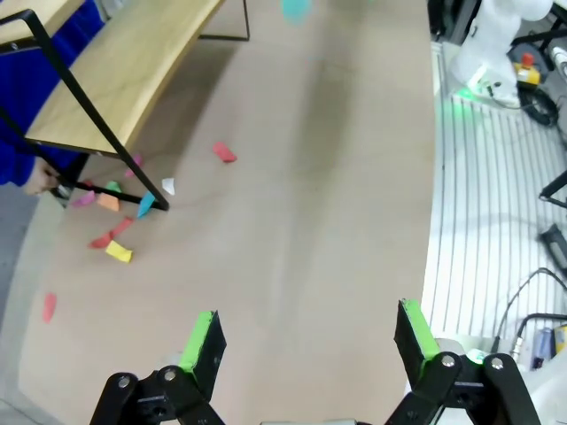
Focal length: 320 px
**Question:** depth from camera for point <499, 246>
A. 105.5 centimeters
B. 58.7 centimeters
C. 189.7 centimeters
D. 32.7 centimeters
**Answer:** B. 58.7 centimeters

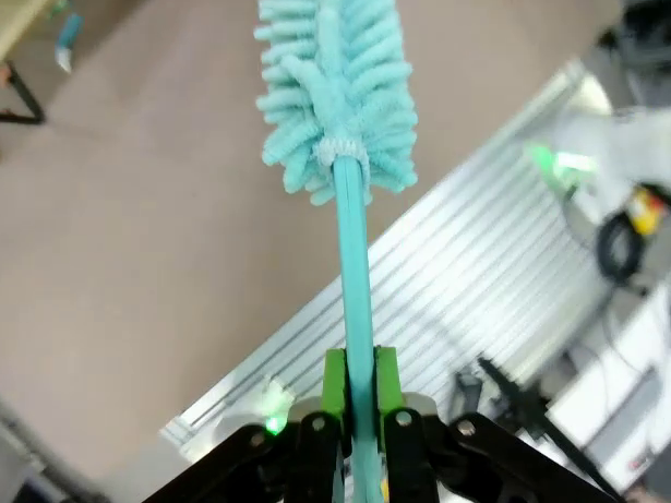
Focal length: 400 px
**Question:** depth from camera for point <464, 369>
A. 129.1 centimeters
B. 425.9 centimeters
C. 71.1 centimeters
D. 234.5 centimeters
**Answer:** C. 71.1 centimeters

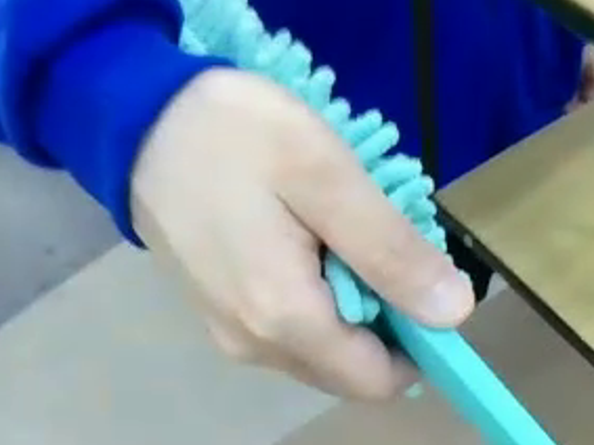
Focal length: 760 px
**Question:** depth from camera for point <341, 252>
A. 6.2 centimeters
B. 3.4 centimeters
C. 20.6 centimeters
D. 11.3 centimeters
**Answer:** C. 20.6 centimeters

